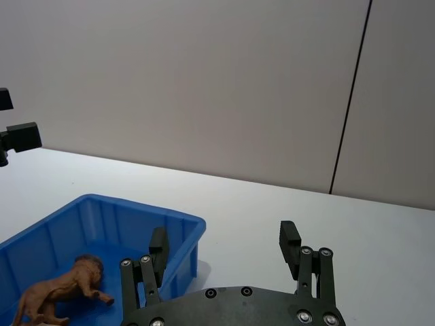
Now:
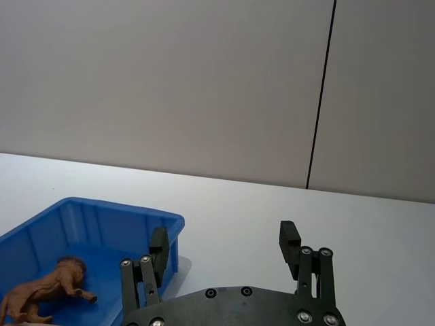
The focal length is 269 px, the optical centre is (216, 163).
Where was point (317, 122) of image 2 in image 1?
[344, 125]
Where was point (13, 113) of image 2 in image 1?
[36, 107]
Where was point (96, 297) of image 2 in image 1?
[113, 300]
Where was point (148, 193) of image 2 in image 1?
[166, 193]
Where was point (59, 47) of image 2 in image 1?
[82, 43]
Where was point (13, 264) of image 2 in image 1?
[32, 261]
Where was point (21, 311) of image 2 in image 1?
[38, 312]
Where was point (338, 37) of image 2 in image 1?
[372, 35]
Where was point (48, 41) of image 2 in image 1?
[72, 36]
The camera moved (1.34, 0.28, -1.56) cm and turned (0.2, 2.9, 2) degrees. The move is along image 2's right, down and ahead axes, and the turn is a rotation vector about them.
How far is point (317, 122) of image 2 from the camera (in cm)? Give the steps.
Same point in image 1: (344, 125)
Lens distortion: small
With the camera's turn undone = (344, 125) rotated by (-0.2, -2.9, -2) degrees = (326, 123)
Shift in x = 326 − 317 = 9 px, too small to triangulate
Depth by eye ≈ 51.2 cm
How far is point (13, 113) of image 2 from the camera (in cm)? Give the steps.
Same point in image 1: (36, 107)
Lens distortion: small
With the camera's turn undone = (36, 107) rotated by (-0.2, -2.9, -2) degrees = (14, 113)
Shift in x = 14 − 13 = 1 px, too small to triangulate
Depth by eye ≈ 65.2 cm
